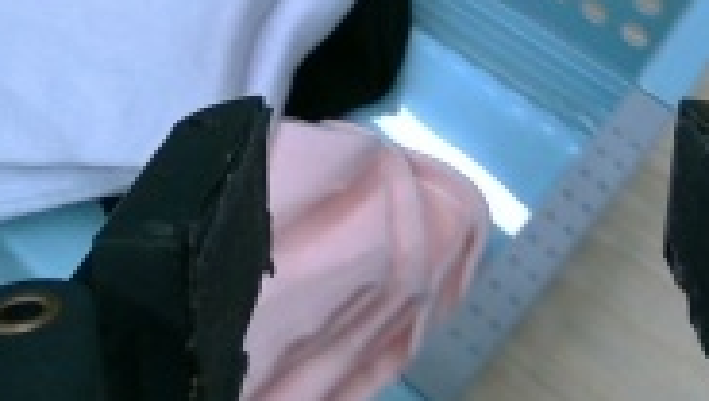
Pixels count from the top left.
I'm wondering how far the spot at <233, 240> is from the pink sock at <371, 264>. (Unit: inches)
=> 5.7 in
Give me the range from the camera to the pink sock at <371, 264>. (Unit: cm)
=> 22.7 cm
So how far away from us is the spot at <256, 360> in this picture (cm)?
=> 22.1 cm
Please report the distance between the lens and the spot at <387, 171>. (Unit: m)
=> 0.238 m
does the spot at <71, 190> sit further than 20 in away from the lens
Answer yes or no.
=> No
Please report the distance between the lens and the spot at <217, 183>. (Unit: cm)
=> 8.1 cm
